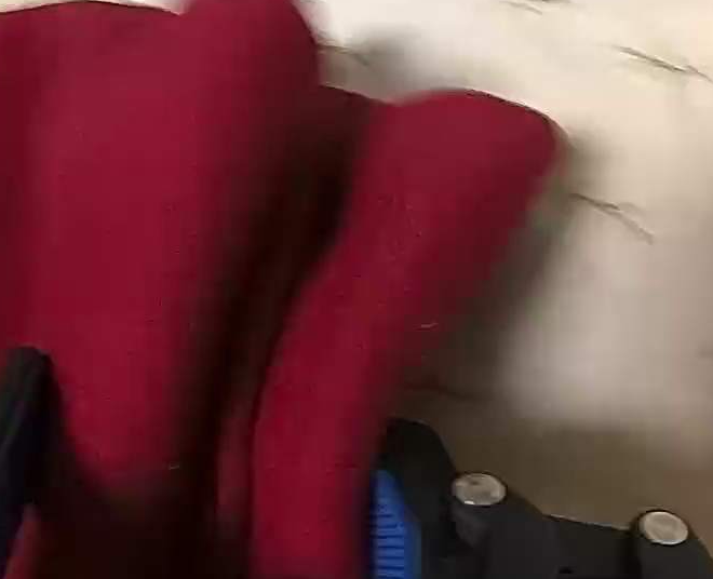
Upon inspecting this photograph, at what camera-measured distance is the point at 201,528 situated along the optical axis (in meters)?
0.098

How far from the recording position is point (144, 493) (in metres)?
0.093

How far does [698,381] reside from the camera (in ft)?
0.418

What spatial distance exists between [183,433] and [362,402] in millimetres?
27

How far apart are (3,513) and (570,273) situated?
122 mm

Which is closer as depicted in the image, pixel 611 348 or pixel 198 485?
pixel 198 485

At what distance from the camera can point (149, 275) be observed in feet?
0.331

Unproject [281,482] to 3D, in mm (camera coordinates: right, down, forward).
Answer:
(-10, 29, 96)

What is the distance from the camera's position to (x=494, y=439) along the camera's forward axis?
13.9 centimetres

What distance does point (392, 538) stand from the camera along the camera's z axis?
0.286ft

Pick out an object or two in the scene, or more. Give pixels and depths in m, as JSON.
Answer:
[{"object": "cream pillow", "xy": [702, 97], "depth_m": 0.149}]

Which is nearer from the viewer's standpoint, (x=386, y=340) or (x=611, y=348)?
(x=386, y=340)

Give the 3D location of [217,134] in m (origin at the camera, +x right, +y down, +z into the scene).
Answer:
(-0.023, -0.026, 0.108)

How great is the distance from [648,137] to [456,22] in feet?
0.241

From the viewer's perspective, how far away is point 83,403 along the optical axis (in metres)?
0.097

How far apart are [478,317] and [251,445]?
68 millimetres

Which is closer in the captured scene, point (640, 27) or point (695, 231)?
point (695, 231)

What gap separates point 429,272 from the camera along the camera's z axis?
10.7 cm
